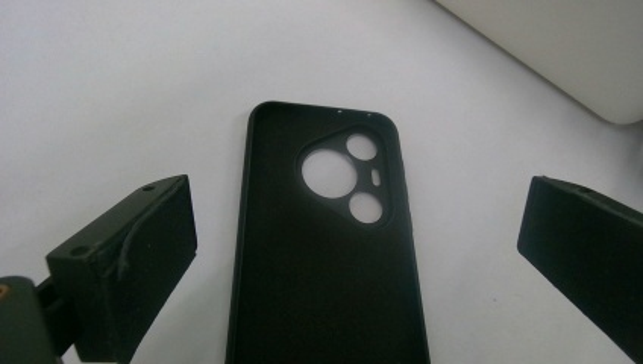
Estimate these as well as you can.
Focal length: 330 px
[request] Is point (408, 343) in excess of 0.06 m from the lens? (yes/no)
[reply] yes
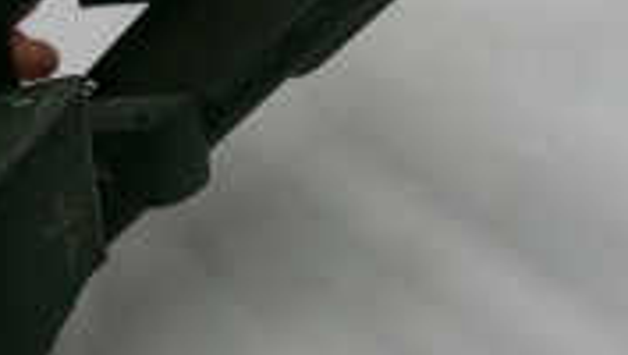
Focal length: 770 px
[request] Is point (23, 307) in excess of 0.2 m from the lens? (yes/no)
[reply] no
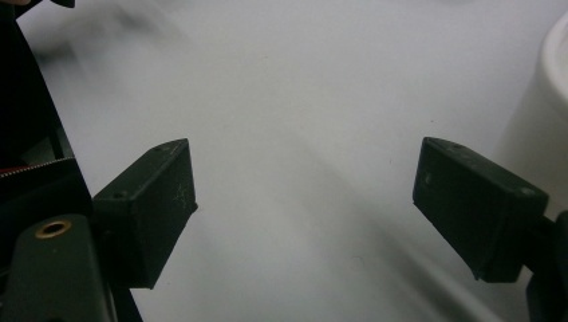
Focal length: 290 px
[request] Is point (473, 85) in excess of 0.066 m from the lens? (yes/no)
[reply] yes
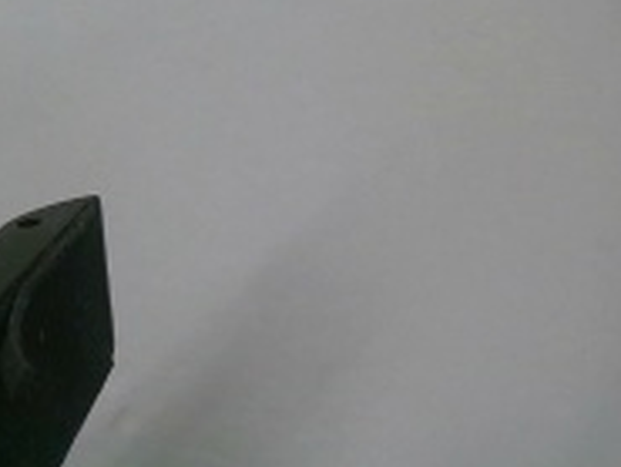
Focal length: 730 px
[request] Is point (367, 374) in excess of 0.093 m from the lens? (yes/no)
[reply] yes
